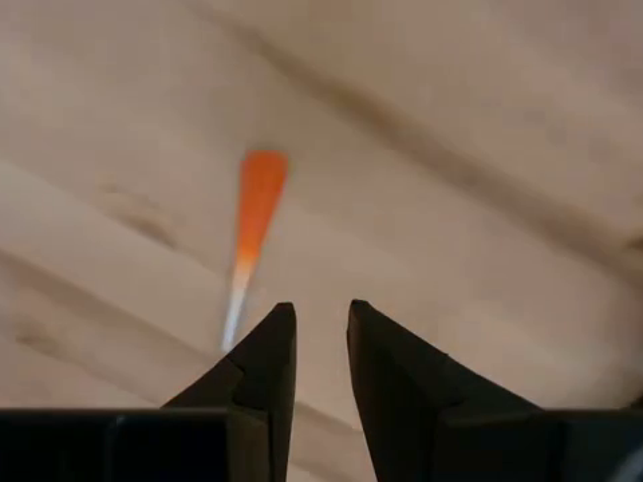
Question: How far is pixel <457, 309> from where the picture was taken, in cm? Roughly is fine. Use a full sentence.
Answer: In this image, the depth of pixel <457, 309> is roughly 19 cm.

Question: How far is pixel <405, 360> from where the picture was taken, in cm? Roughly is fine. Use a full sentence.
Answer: In this image, the depth of pixel <405, 360> is roughly 8 cm.

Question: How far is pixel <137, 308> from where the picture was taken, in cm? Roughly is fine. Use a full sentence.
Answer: In this image, the depth of pixel <137, 308> is roughly 19 cm.

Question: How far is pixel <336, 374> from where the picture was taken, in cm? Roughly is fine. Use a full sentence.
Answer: In this image, the depth of pixel <336, 374> is roughly 21 cm.

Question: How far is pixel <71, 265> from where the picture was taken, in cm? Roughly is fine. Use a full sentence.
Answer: In this image, the depth of pixel <71, 265> is roughly 19 cm.

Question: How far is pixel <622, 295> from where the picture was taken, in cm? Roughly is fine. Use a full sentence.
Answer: In this image, the depth of pixel <622, 295> is roughly 19 cm.

